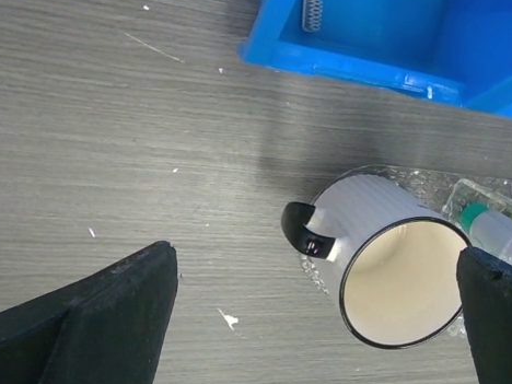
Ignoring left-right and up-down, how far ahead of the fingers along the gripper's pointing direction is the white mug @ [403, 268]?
Around 10.3 cm
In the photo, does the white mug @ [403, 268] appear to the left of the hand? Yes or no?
No
